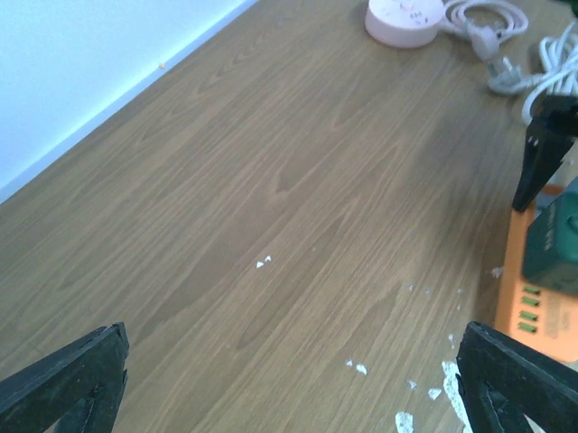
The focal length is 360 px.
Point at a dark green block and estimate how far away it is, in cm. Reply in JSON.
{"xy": [551, 256], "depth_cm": 24.2}
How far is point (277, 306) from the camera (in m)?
0.310
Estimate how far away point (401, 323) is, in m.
0.302
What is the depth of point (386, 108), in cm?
42.0
